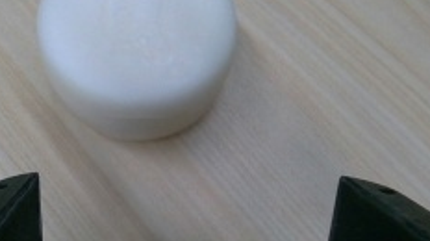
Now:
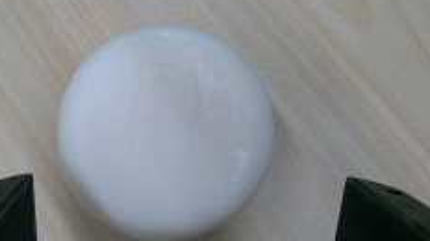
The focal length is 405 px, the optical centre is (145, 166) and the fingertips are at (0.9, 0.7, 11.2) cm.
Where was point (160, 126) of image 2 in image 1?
[128, 14]
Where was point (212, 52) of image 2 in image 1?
out of view
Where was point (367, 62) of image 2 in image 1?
out of view
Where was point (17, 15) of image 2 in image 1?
out of view
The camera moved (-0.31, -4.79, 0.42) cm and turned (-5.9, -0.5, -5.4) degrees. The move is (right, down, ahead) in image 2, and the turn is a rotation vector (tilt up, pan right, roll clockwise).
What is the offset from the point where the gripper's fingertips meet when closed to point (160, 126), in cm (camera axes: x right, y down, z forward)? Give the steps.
In image 1: (128, 14)
Lens distortion: small
With the camera's turn undone = (128, 14) rotated by (5.9, 0.5, 5.4) degrees = (148, -36)
Disparity in y = -36 − 126 = -162 px
Pixels from centre = -36 − 166 = -202 px
Depth = (focal length × move down − pixels from centre × move ahead) / disparity = (405 × (-4.79) − (-202) × 0.42) / (-162) = (-1939.95 − (-84.84)) / (-162) = -1855.11 / (-162) = 11.5 cm
Right of the camera = (x − centre x) × depth / focal length = (160 − 145) × 11.5 / 405 = 0.4 cm
Down from the camera = (y − centre y) × depth / focal length = (126 − 166) × 11.5 / 405 = -1.1 cm
From the fingertips = (right, down, depth) − fingertips = (0.4, -1.1, 11.5) − (0.9, 0.7, 11.2) = (-0.5, -1.8, 0.3) cm
Between the fingers? maybe
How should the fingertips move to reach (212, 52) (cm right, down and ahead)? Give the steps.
In image 1: out of view, so can't triangulate
Depth by eye ≈ 11.7 cm
Right of the camera = (x − centre x) × depth / focal length = (212 − 145) × 11.7 / 405 = 1.9 cm
Down from the camera = (y − centre y) × depth / focal length = (52 − 166) × 11.7 / 405 = -3.3 cm
From the fingertips = (right, down, depth) − fingertips = (1.9, -3.3, 11.7) − (0.9, 0.7, 11.2) = (1.0, -4.0, 0.5) cm
Between the fingers? no
